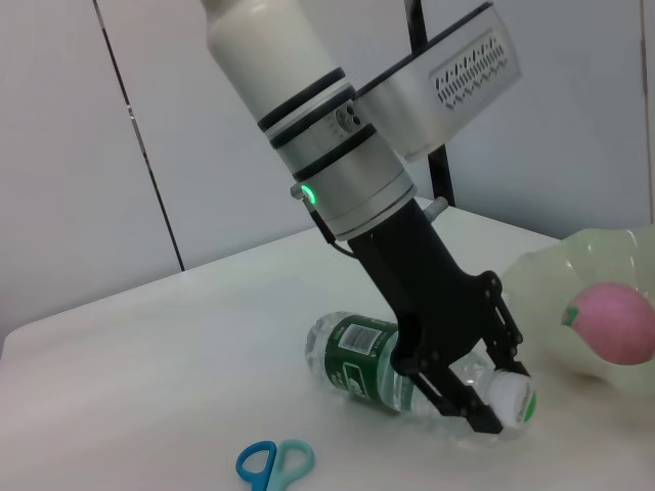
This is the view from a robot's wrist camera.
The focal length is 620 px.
Looking at this photo, what's the depth of the spot at pixel (370, 108)? -> 0.297 m
Estimate the true distance between the spot at pixel (40, 257) and the spot at pixel (445, 222). -> 0.515 m
What is the depth value of the spot at pixel (40, 257)? -> 0.780 m
